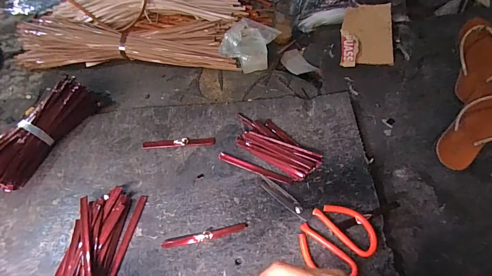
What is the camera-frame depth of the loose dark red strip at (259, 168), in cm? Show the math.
Edge pixels: (219, 154), (291, 182)
True size across the line of sight ~ 14.9 cm
Size in the image = sqrt((291 - 219)**2 + (182 - 154)**2) = 77 px
Focal length ~ 320 px
Depth = focal length * true size / size in the image = 320 * 14.9 / 77 = 61.9 cm
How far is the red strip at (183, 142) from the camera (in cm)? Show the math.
Edge pixels: (142, 144), (215, 140)
True size across the line of sight ~ 14.7 cm
Size in the image = sqrt((215 - 142)**2 + (144 - 140)**2) = 73 px
Depth = focal length * true size / size in the image = 320 * 14.7 / 73 = 64.4 cm
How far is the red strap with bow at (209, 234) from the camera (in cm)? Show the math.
Edge pixels: (160, 245), (247, 226)
True size across the line of sight ~ 15.3 cm
Size in the image = sqrt((247 - 160)**2 + (245 - 226)**2) = 89 px
Depth = focal length * true size / size in the image = 320 * 15.3 / 89 = 55.0 cm
